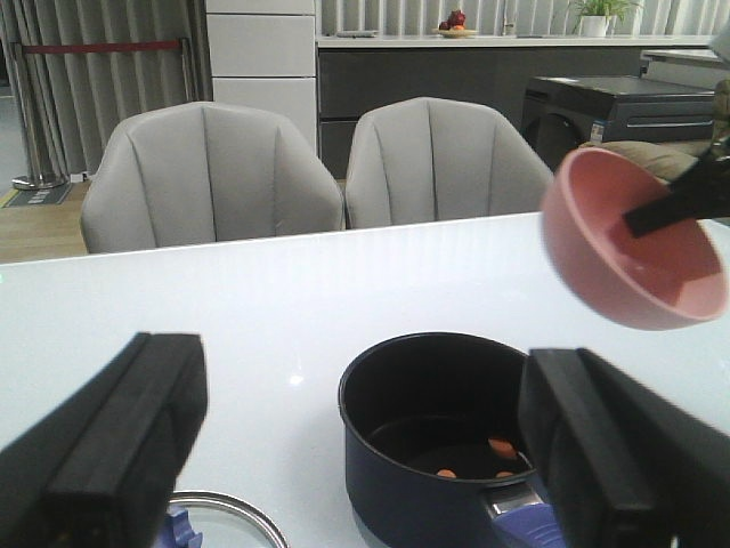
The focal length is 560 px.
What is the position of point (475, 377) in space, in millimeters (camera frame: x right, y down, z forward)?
(96, 113, 495)

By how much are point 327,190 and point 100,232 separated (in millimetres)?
424

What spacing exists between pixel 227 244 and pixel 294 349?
32.6cm

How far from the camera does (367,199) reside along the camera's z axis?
117.2 cm

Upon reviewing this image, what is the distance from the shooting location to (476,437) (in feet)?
1.64

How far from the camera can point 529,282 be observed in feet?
2.58

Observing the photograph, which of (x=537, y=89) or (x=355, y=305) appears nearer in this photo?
(x=355, y=305)

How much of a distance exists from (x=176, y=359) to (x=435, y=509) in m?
0.31

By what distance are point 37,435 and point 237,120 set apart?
114.7 cm

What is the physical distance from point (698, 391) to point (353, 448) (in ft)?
1.25

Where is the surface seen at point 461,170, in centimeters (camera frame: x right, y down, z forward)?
(22.0, -18.0, 129.0)

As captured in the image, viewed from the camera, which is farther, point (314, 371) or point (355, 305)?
point (355, 305)

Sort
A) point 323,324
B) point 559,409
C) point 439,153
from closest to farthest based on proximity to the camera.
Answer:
point 559,409, point 323,324, point 439,153

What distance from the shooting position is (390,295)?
0.75 meters

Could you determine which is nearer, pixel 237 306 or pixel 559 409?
pixel 559 409

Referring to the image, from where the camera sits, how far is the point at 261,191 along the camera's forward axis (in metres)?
1.16

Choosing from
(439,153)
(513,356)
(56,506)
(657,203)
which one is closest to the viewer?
(56,506)

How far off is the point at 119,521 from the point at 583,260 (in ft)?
1.01

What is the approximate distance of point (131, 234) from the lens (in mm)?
1048

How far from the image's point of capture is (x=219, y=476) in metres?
0.46

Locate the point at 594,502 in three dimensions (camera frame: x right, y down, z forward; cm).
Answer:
(3.1, 3.5, 7.8)

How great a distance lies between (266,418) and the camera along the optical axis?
1.714 ft

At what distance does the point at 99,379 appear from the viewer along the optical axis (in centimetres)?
8.9
